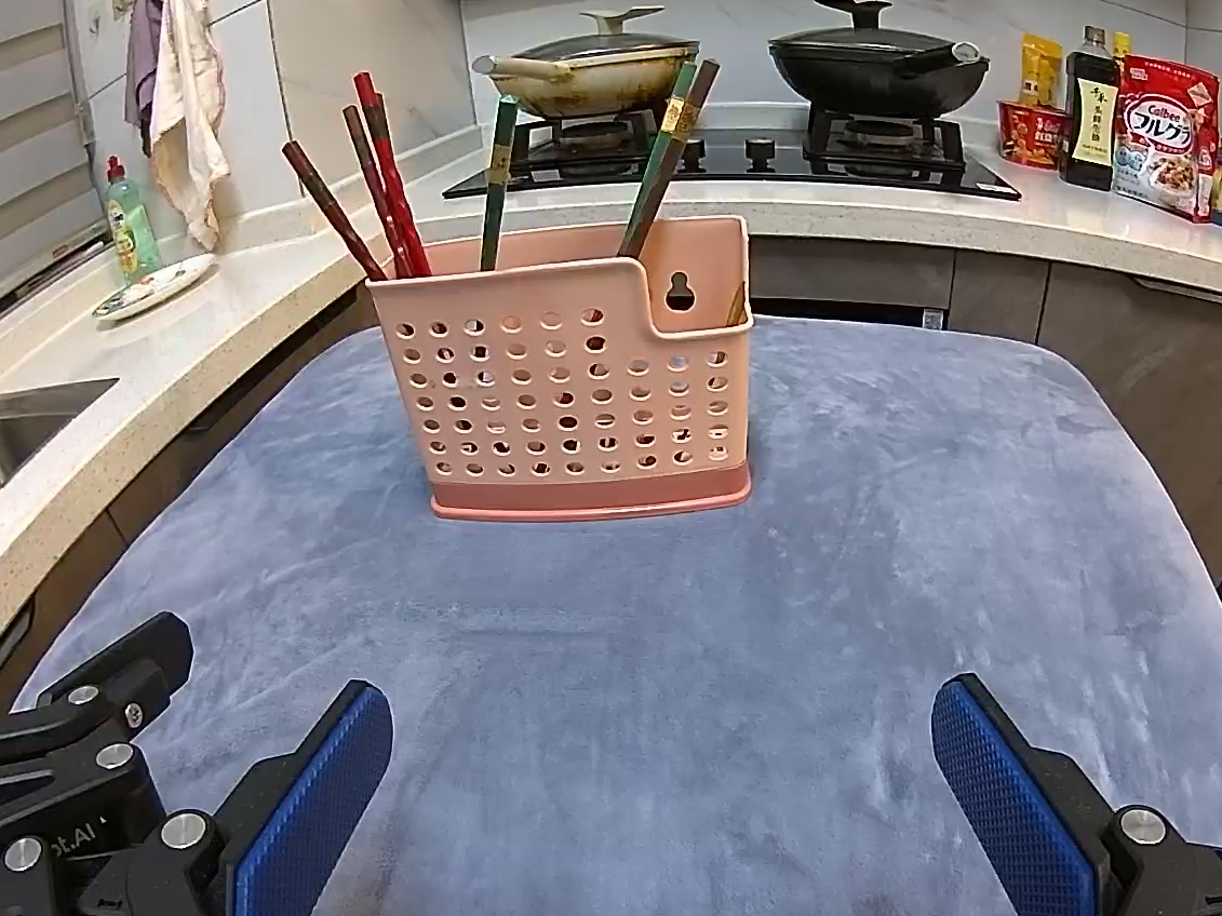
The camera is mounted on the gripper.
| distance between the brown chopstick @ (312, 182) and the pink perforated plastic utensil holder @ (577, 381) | 166 millimeters |
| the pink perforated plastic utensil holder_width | 178 millimeters |
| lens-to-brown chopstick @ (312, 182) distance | 259 millimeters |
